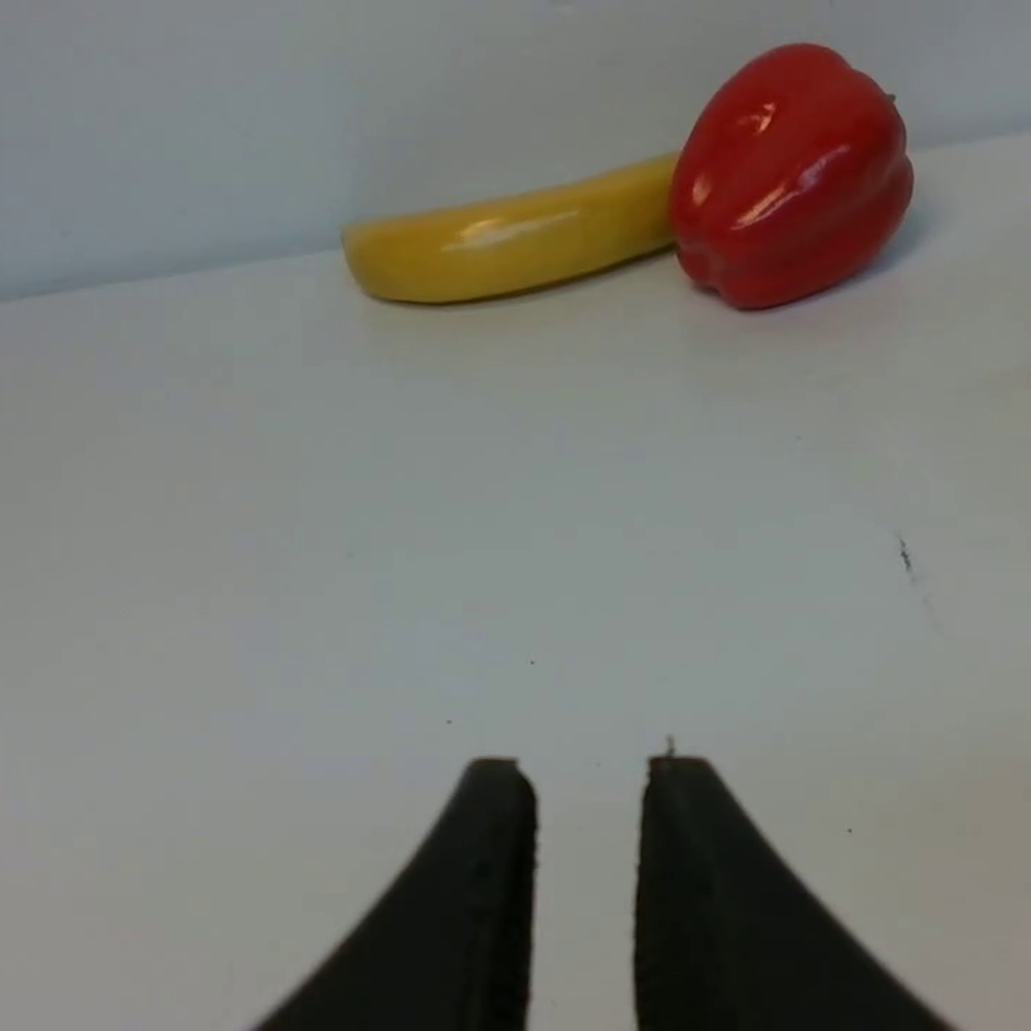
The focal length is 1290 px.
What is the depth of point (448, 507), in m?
0.403
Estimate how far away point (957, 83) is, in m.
0.553
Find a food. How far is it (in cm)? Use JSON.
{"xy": [792, 169], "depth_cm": 43.3}
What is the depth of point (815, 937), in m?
0.085
